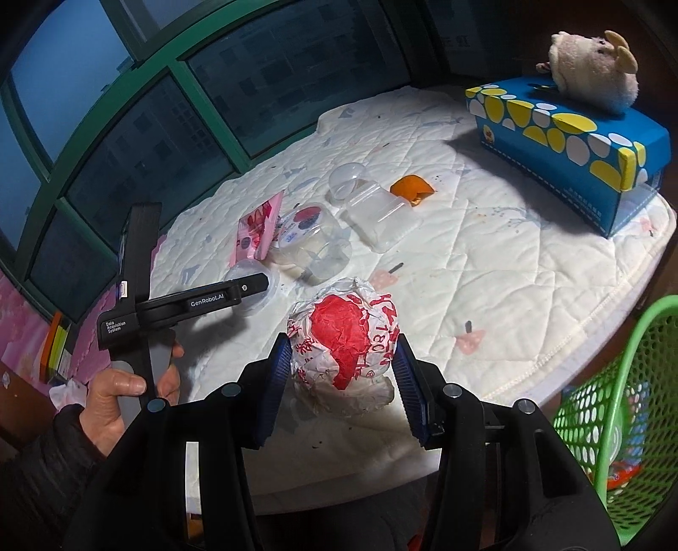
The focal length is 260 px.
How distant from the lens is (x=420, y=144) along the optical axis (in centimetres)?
35.4

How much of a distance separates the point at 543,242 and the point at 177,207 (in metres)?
0.89

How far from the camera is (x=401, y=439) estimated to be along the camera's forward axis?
0.13 metres

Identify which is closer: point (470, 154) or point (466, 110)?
point (470, 154)

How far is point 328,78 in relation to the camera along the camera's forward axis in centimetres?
57.7

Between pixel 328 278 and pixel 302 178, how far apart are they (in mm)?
267

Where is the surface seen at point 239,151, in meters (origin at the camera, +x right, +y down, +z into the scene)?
(-0.285, -0.343, 0.634)

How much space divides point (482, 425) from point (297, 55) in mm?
789

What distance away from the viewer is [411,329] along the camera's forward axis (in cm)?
18.3

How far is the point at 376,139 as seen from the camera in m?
0.43

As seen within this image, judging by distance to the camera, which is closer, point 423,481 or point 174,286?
point 423,481

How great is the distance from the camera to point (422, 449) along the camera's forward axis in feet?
0.42

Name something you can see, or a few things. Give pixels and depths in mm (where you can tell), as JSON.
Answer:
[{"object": "blue-and-yellow tissue box", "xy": [568, 140]}, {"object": "crumpled red-and-white paper ball", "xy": [343, 338], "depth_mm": 100}, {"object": "labelled yogurt cup", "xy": [304, 236], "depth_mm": 286}, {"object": "green mesh basket", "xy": [614, 407]}, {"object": "plush toy", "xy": [588, 72]}]

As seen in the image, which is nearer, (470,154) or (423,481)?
(423,481)

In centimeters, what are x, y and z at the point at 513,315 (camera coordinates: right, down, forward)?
(11.9, 2.9, 15.0)

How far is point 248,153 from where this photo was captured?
0.67m

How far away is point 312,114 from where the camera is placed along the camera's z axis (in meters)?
0.64

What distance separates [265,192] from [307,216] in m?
0.22
